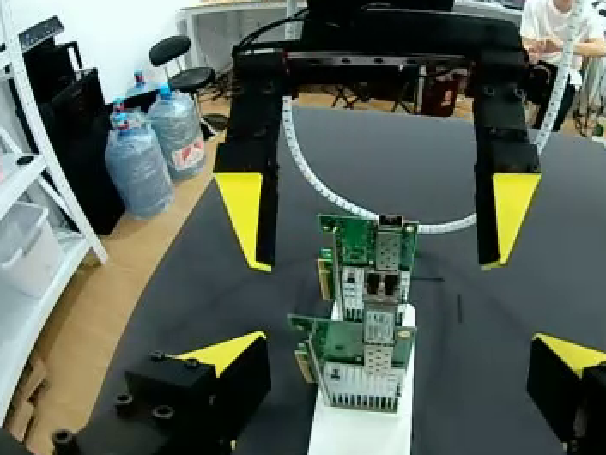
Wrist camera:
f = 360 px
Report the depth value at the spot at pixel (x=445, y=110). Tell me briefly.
Approximately 2.046 m.

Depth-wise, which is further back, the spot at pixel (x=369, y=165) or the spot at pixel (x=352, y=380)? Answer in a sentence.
The spot at pixel (x=369, y=165) is more distant.

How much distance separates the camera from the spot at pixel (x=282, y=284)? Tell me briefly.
Roughly 0.384 m from the viewpoint.

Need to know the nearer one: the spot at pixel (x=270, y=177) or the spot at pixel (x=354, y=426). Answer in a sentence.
That's the spot at pixel (x=270, y=177).

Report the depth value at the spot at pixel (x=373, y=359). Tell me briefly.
Looks like 0.191 m.

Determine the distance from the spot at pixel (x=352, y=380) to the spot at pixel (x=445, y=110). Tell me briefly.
2.181 m

